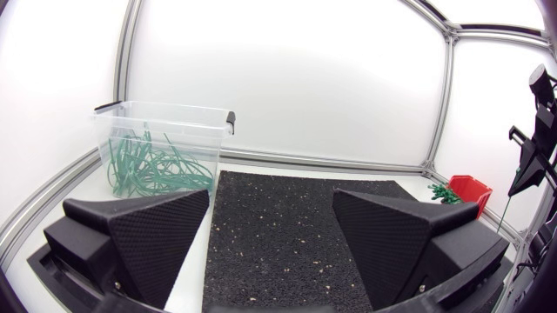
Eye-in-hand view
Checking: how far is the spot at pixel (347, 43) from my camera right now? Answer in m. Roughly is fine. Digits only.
0.57
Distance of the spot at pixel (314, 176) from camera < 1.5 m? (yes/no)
Yes.
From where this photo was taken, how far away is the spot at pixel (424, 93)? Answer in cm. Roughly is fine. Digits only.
68
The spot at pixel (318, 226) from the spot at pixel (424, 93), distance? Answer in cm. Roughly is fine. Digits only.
79
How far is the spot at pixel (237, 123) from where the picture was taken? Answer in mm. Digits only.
611
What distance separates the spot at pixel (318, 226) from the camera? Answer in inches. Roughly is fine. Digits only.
14
